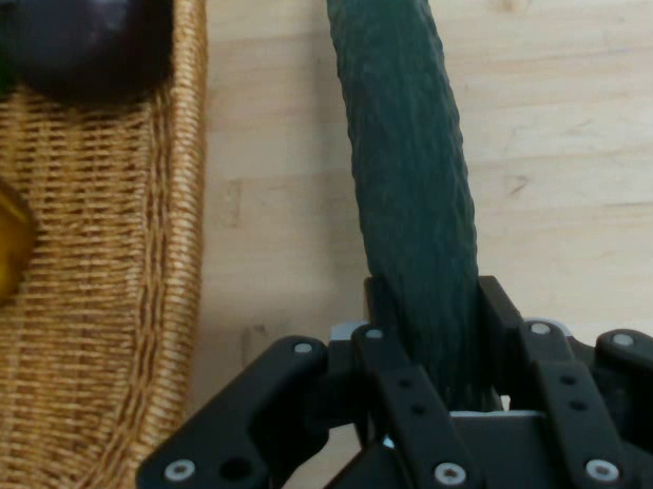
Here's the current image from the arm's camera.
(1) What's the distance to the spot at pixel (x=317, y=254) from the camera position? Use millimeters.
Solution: 278 mm.
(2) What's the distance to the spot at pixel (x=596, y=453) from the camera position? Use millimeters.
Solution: 96 mm.
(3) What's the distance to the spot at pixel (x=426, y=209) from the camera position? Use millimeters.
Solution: 186 mm.
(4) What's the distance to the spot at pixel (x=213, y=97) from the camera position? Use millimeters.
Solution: 306 mm.
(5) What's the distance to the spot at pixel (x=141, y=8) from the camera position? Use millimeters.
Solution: 252 mm.
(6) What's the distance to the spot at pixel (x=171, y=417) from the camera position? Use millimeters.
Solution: 191 mm.
